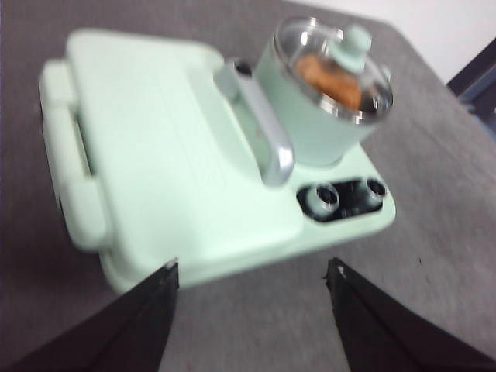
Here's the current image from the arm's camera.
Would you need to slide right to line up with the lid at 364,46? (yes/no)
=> yes
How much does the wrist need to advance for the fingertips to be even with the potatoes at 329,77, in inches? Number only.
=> 11.8
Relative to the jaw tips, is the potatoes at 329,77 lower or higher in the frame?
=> higher
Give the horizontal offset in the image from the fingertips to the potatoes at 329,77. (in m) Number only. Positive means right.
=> 0.082
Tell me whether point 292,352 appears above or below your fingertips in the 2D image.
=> below
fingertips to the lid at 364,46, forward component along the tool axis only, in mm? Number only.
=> 289
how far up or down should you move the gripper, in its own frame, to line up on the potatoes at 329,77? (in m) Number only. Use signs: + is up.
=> 0.047
